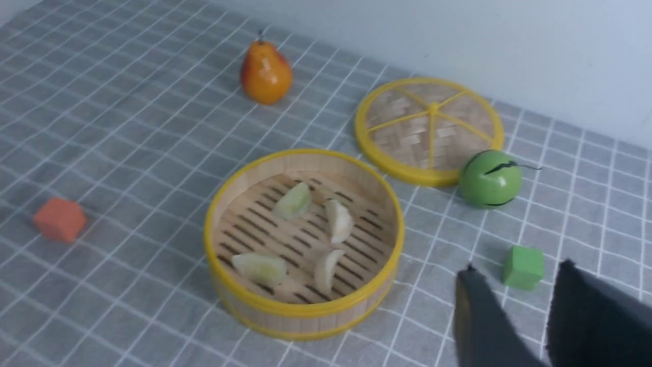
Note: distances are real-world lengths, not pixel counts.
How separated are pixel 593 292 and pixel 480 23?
2.214 feet

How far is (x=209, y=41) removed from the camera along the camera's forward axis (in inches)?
33.28

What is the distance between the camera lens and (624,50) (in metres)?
0.623

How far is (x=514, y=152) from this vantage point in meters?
0.687

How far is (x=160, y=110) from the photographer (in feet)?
2.350

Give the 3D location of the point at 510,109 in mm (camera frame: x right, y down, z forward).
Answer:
(283, -134, 752)

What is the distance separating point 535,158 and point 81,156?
0.647 meters

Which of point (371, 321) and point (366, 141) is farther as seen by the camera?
point (366, 141)

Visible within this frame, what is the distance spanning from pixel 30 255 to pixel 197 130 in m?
0.268

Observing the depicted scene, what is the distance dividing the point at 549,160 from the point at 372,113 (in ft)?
0.879

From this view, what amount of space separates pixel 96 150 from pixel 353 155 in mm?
365

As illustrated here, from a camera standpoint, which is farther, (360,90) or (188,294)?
(360,90)

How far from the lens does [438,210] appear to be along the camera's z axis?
0.613 meters

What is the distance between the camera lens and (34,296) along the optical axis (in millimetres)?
505

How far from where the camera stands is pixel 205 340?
1.579 feet

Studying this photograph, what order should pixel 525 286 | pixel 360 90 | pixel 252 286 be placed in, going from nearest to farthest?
pixel 252 286 < pixel 525 286 < pixel 360 90

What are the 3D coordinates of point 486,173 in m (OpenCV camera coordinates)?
(0.186, -0.023, 0.570)

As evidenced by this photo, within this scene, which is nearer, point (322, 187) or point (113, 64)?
point (322, 187)

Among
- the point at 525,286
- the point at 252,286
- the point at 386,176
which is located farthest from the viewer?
the point at 386,176

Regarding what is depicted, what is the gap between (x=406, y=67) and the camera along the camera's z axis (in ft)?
2.649

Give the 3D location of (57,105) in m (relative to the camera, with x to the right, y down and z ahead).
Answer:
(-0.429, -0.133, 0.716)

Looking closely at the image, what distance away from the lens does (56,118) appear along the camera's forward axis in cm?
69.8

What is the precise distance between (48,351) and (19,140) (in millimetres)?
347
